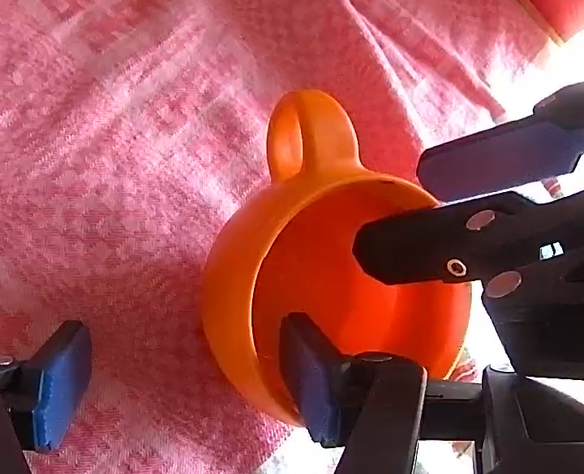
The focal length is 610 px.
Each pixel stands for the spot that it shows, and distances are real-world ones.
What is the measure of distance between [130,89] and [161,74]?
0.012m

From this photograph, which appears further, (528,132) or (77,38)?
(77,38)

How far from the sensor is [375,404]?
0.093m

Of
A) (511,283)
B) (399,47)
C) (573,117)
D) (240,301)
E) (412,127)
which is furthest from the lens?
(399,47)

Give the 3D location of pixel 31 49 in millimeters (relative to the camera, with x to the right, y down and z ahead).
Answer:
(-84, -61, 178)

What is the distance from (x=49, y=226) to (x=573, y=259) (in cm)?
13.7

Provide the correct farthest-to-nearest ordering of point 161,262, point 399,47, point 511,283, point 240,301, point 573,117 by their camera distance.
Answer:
point 399,47, point 161,262, point 573,117, point 240,301, point 511,283

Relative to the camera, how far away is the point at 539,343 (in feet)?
0.314

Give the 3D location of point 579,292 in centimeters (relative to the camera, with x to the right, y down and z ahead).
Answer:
(4.6, 0.9, 8.9)

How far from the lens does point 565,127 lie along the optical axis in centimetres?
15.6

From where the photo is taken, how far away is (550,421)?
0.085 metres

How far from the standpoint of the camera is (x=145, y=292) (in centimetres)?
17.4

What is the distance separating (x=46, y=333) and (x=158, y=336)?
3.2cm

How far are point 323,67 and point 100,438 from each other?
14.8cm

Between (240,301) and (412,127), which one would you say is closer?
(240,301)

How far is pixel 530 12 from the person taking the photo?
28.4 centimetres

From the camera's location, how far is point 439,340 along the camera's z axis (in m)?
0.156

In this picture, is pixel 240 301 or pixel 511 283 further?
pixel 240 301

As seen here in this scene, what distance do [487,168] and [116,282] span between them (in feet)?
0.372

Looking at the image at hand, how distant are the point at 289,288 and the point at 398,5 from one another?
15.4cm

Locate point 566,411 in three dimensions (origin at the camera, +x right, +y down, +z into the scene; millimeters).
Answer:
(46, 28, 89)

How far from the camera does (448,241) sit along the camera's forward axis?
0.417 ft

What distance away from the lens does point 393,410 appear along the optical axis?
89 mm
